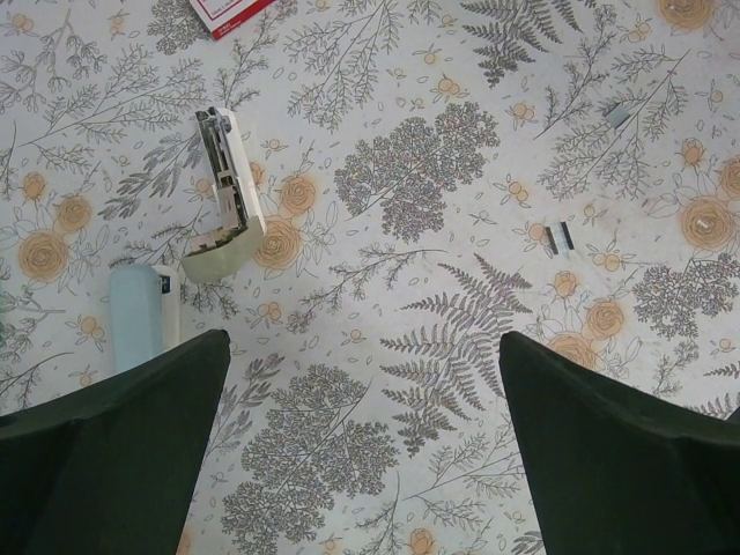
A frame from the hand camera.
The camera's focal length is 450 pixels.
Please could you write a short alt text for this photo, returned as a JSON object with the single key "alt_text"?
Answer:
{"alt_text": "Overhead view past two dark gripper fingers of an open stapler and a pale blue object on a botanical-patterned surface."}
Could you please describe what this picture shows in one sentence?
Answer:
Seen from above between two dark gripper fingers, a surface with a floral and fern pattern holds an open stapler, a pale blue and cream object beside it, small strips that look like staples, and part of a red and white box at the top edge.
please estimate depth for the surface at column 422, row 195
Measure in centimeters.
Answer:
Looks like 34.1 cm.
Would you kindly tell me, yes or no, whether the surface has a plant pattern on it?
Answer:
Yes, the surface is decorated with flowers, ferns and leafy sprigs.
